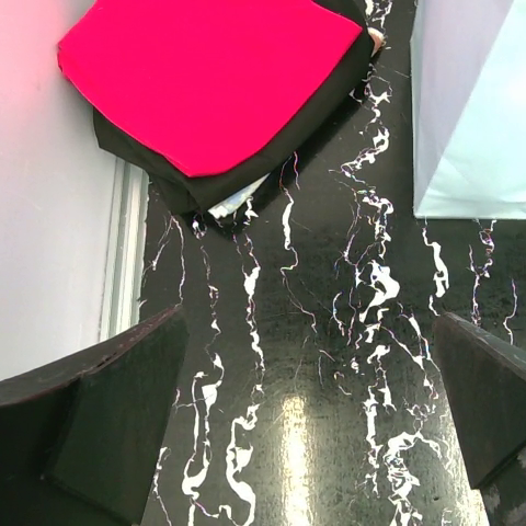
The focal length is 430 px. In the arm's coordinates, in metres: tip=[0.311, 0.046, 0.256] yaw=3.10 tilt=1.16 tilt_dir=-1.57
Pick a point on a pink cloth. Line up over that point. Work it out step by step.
Pink cloth: at (202, 79)
Going straight down, the gripper lands at: (339, 368)
Error right in the picture: about -0.131 m
Error up in the picture: about 0.272 m
Picture right, in the arm's axes = (cos(yaw), sin(yaw)) = (cos(3.10), sin(3.10)) = (-0.999, 0.042)
Picture up, in the arm's axes = (-sin(yaw), cos(yaw)) = (-0.042, -0.999)
Move = error right * picture right + error up * picture up = -0.131 * (-0.999, 0.042) + 0.272 * (-0.042, -0.999) = (0.119, -0.277) m
New position = tip + move = (0.311, 0.046) + (0.119, -0.277) = (0.430, -0.231) m
Distance to move = sqrt(0.119^2 + (-0.277)^2) = 0.301 m
Already lined up (within 0.02 m)? 0.301 >= 0.02, so no
